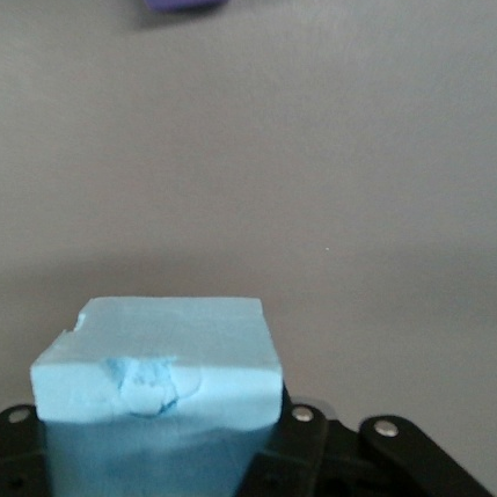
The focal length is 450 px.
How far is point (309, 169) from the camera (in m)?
0.350
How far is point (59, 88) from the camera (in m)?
0.351
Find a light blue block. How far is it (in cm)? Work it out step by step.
Location: (158, 395)
Edges: (35, 397), (280, 397)
Apparent size = 280 - 35 = 245 px
Actual size ≈ 6.8 cm
Distance = focal length × actual size / apparent size = 450 × 6.8 / 245 = 12.5 cm
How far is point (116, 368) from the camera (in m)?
0.123
